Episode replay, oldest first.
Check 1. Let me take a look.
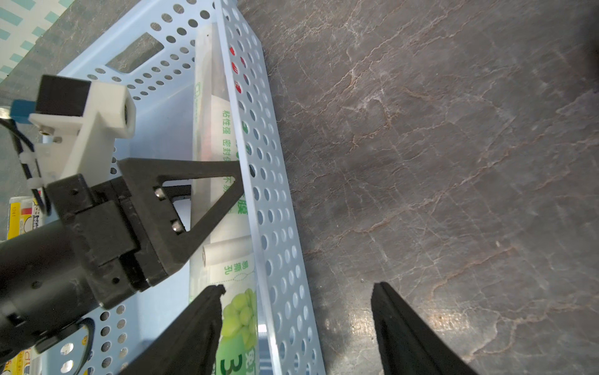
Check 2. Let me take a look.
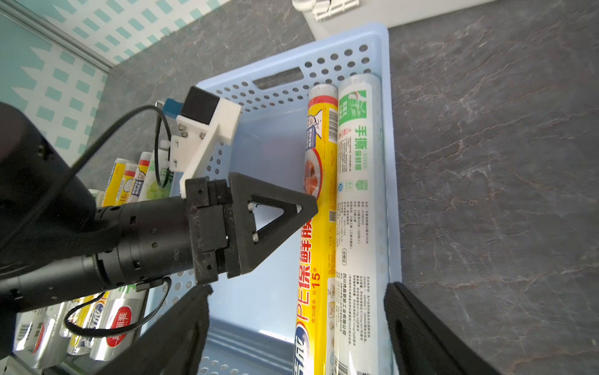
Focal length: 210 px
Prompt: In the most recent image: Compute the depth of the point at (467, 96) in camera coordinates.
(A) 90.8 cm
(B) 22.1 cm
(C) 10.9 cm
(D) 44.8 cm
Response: B

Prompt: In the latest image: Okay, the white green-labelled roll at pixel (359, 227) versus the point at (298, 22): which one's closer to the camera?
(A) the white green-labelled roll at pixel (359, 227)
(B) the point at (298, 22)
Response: A

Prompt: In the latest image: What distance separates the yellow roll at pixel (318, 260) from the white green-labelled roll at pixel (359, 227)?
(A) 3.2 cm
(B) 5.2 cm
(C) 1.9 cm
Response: B

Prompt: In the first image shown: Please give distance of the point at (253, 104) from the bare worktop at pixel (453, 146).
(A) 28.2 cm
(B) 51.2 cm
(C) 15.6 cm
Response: C

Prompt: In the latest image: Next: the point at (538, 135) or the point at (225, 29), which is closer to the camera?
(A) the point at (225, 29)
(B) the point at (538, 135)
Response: B

